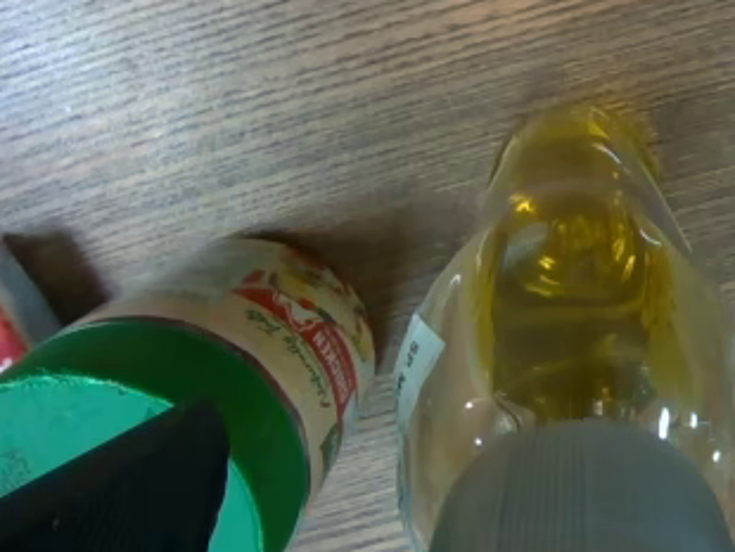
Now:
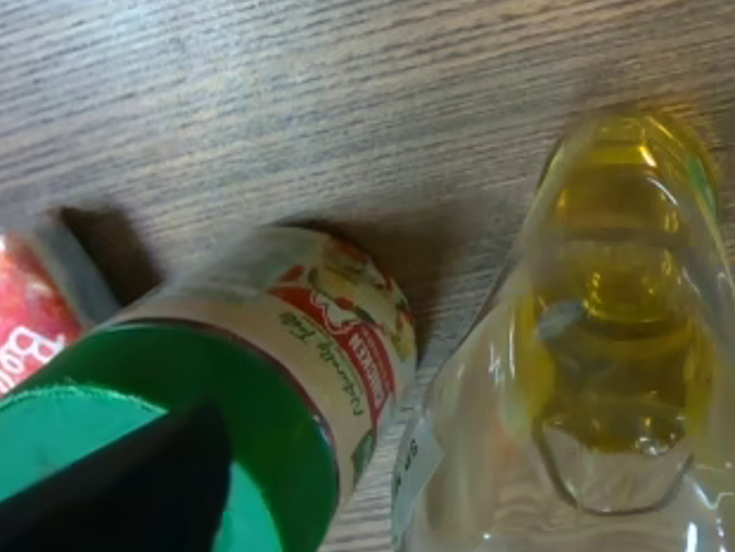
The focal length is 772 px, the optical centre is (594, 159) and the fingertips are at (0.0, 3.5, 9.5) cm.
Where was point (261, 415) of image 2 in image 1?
[235, 402]
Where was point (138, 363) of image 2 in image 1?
[112, 352]
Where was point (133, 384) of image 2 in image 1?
[110, 370]
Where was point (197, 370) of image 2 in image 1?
[170, 358]
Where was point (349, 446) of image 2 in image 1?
[318, 437]
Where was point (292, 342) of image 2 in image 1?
[259, 335]
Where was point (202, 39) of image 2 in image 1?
[153, 58]
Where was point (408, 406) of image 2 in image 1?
[367, 415]
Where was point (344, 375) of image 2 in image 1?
[311, 368]
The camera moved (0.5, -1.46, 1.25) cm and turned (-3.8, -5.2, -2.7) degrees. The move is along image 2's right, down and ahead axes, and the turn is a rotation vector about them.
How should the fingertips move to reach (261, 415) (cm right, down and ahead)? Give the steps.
Match in image 1: (235, 402)
Lens distortion: small
Without the rotation = (235, 402) rotated by (3.8, 5.2, 2.7) degrees = (313, 324)
Shift in y = 324 - 415 = -91 px
Pixels from centre = 324 - 159 = 165 px
Depth = (focal length * move down - pixels from centre * move ahead) / shift = (772 * (-1.46) - 165 * 1.25) / (-91) = (-1127.12 - 206.25) / (-91) = -1333.37 / (-91) = 14.7 cm
Right of the camera = (x - centre x) * depth / focal length = (261 - 594) * 14.7 / 772 = -6.3 cm
Down from the camera = (y - centre y) * depth / focal length = (415 - 159) * 14.7 / 772 = 4.9 cm
From the fingertips = (right, down, depth) - fingertips = (-6.3, 4.9, 14.7) - (0.0, 3.5, 9.5) = (-6.3, 1.4, 5.2) cm
Would the fingertips close on that exact spot? no
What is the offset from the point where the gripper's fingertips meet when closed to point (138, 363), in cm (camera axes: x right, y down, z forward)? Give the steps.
Match in image 1: (112, 352)
Lens distortion: small
Without the rotation = (112, 352) rotated by (3.8, 5.2, 2.7) degrees = (203, 270)
Shift in y = 270 - 363 = -93 px
Pixels from centre = 270 - 159 = 111 px
Depth = (focal length * move down - pixels from centre * move ahead) / shift = (772 * (-1.46) - 111 * 1.25) / (-93) = (-1127.12 - 138.75) / (-93) = -1265.87 / (-93) = 13.6 cm
Right of the camera = (x - centre x) * depth / focal length = (138 - 594) * 13.6 / 772 = -8.0 cm
Down from the camera = (y - centre y) * depth / focal length = (363 - 159) * 13.6 / 772 = 3.6 cm
From the fingertips = (right, down, depth) - fingertips = (-8.0, 3.6, 13.6) - (0.0, 3.5, 9.5) = (-8.0, 0.1, 4.1) cm
Would the fingertips close on that exact spot? no
